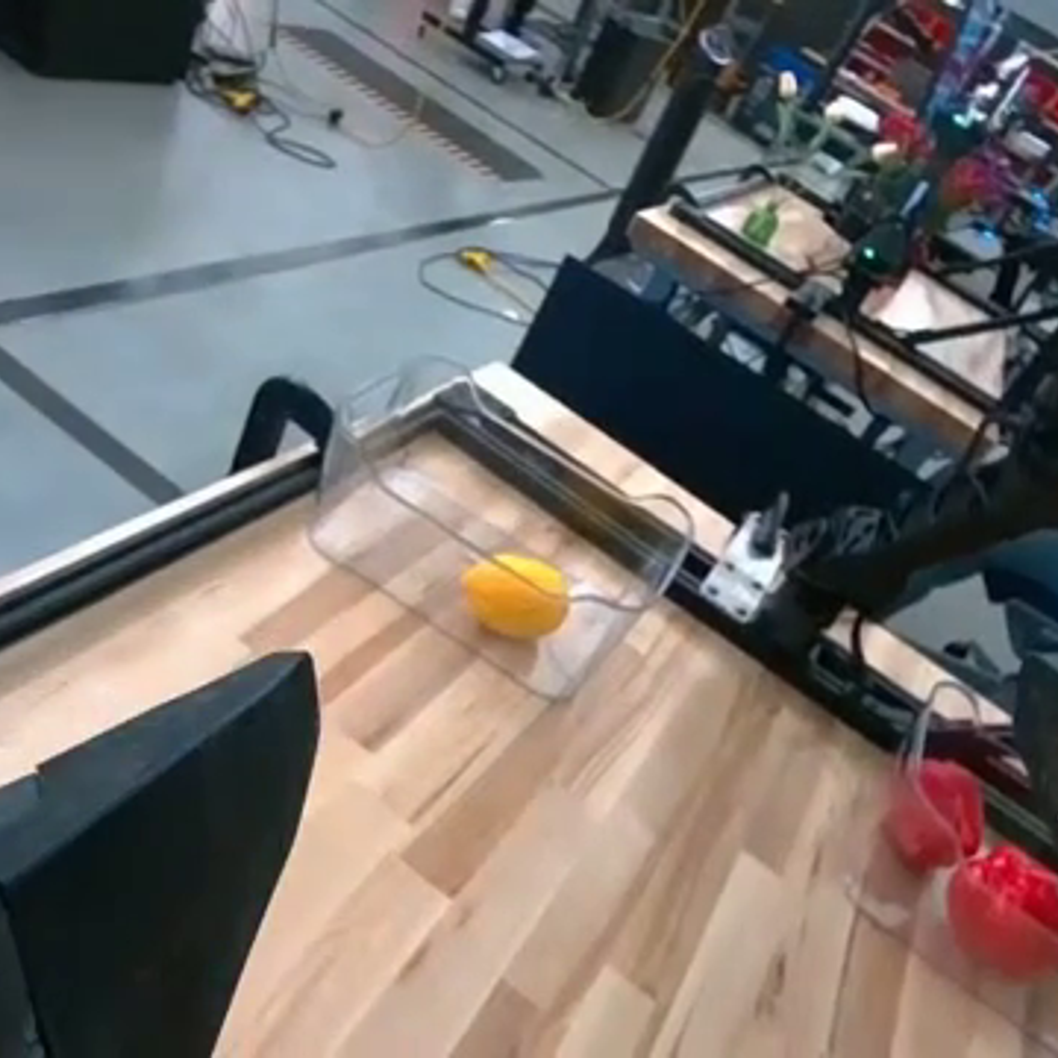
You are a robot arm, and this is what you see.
(1) Which way does the red pepper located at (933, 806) need to move, left or right, to be horizontally centred in the photo?
Solution: Left
(2) What horizontal direction, left or right, takes the yellow lemon to the red pepper in this picture?
Solution: Right
(3) Should the red pepper go down or up in the frame in order to reach the yellow lemon?
Solution: Up
(4) In terms of width, is the red pepper smaller than 100 millimeters? Yes or no?
Solution: Yes
